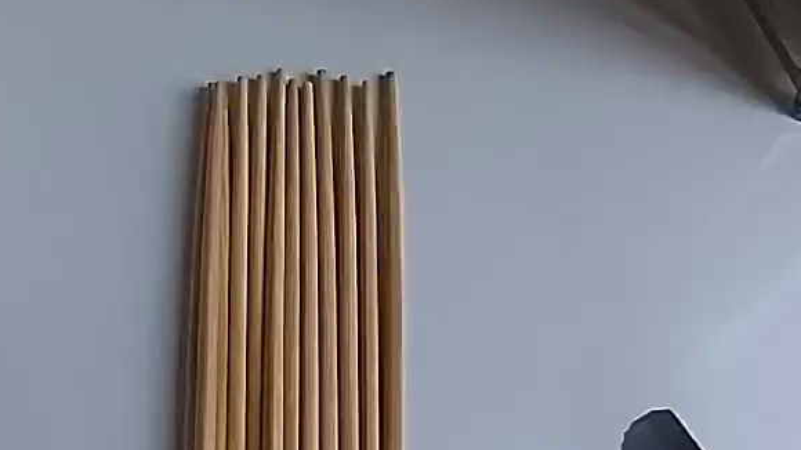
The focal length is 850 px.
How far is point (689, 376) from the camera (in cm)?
30.8
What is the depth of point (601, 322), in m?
0.321
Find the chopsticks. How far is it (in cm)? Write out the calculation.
Position in the image: (294, 354)
Opposite edges: (182, 371), (403, 374)
Apparent span = √((403 - 182)² + (374 - 371)²) = 221 px
Actual span ≈ 8.1 cm
Distance from the camera = focal length · actual span / apparent span = 850 · 8.1 / 221 = 31.2 cm
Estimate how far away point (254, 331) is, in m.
0.313
